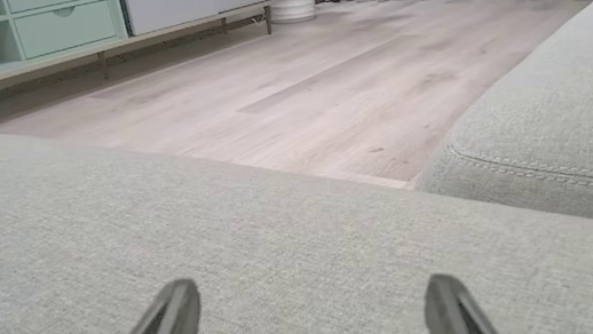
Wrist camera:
What's the spatial distance between pixel x=273, y=136 and pixel x=287, y=23? Tell me briefly. Answer: The 3D distance between pixel x=273, y=136 and pixel x=287, y=23 comes to 6.4 ft.
Could you figure out which of pixel x=63, y=18 and pixel x=287, y=23 is farther away? Use a full sentence. Answer: Of the pair pixel x=63, y=18 and pixel x=287, y=23, the one farther out is pixel x=287, y=23.
So how far away from us is pixel x=52, y=44 in this picture? Tell me briefly. Answer: The z-distance from the camera to pixel x=52, y=44 is 6.9 ft.
What's the camera depth reading for pixel x=273, y=136? Tell me briefly. Answer: In camera coordinates, pixel x=273, y=136 has a depth of 5.1 ft.
For this image, determine the depth of pixel x=86, y=116. Tell me briefly. Answer: The depth at pixel x=86, y=116 is 6.4 ft.
Checking: how far is pixel x=300, y=238 from my camera right now? Tell me briefly. Answer: The depth at pixel x=300, y=238 is 0.7 ft.
